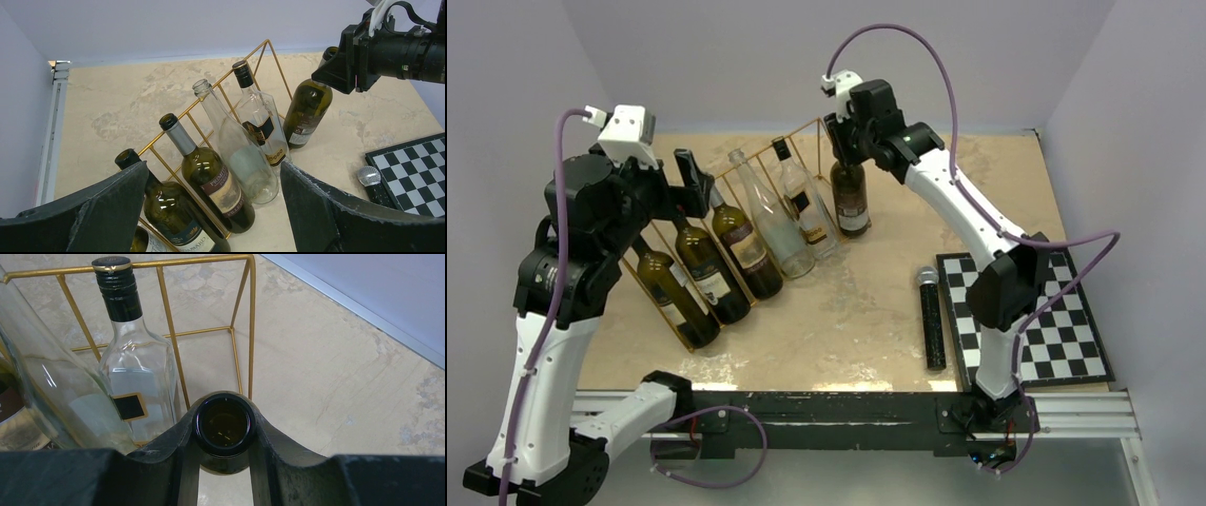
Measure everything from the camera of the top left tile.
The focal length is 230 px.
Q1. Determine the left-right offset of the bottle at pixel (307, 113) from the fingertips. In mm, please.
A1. 176 millimetres to the right, approximately.

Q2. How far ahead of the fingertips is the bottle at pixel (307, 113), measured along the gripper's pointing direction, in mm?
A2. Approximately 250 millimetres.

